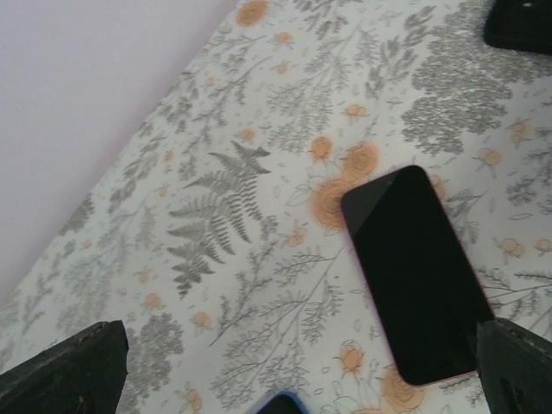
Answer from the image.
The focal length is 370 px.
**Question:** Could you estimate how far the point at (128, 71) is from the camera (centimeters)? Number only.
**Answer:** 41.1

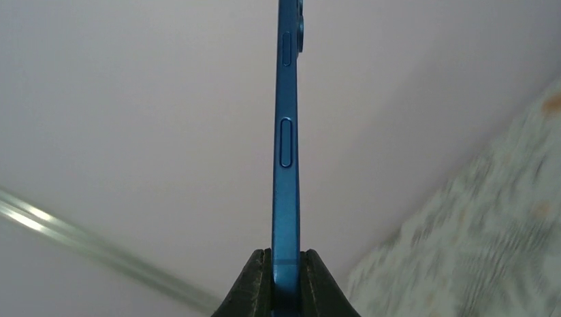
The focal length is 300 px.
**Question:** Could you estimate how far the point at (434, 225) is from the camera (centimeters)? Number only.
**Answer:** 45.4

